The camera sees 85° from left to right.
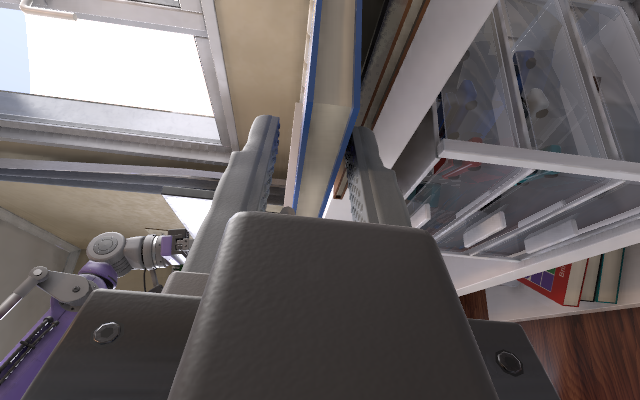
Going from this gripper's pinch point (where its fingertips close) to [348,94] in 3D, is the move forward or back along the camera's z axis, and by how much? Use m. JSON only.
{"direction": "back", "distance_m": 0.063}

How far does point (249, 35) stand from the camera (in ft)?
2.856

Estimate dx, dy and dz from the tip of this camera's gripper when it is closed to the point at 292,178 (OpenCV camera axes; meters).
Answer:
(-0.061, -0.020, 0.645)

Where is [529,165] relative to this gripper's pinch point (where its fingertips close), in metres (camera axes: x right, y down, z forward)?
(0.173, 0.002, 0.116)

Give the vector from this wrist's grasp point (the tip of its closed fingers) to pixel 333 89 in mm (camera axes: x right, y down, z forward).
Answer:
(7, -3, -63)

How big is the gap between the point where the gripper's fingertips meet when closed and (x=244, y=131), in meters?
1.143

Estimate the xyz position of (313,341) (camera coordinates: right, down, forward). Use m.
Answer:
(-0.001, 0.014, 0.035)

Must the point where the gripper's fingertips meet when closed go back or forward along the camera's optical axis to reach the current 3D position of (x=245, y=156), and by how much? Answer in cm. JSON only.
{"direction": "back", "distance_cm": 4.1}

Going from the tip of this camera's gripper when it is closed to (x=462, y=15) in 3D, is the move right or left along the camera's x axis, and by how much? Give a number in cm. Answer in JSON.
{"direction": "right", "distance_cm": 6.6}

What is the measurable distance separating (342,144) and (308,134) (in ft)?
0.038

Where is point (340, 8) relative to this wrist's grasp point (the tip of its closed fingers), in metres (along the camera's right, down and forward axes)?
(0.010, -0.035, -0.049)

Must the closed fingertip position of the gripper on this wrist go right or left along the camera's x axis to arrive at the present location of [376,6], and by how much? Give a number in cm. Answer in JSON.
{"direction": "right", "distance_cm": 2.7}

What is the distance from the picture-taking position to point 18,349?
514 mm

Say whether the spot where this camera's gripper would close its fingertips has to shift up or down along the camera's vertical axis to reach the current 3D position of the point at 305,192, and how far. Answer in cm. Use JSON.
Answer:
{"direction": "down", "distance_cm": 2.7}

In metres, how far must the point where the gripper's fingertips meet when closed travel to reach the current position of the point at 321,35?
0.059

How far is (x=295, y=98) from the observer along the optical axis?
1.075 metres

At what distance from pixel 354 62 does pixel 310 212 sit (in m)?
0.087

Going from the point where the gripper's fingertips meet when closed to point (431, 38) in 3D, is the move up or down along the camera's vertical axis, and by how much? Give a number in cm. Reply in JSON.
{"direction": "up", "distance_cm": 4.7}

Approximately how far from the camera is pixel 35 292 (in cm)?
265.2
